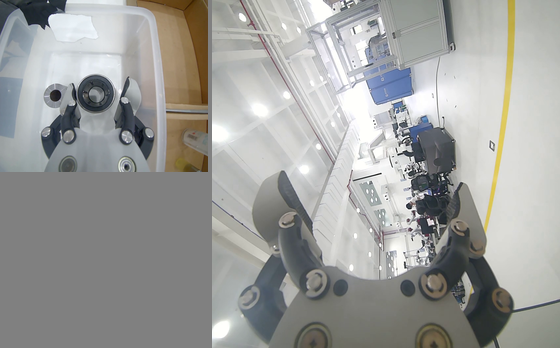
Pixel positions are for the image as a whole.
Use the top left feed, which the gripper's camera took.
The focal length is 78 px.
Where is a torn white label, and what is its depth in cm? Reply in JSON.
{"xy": [72, 27], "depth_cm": 12.1}
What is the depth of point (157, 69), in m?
0.082
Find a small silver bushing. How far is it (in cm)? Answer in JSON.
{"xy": [54, 96], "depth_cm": 12.4}
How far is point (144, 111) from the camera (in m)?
0.096
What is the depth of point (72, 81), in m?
0.177
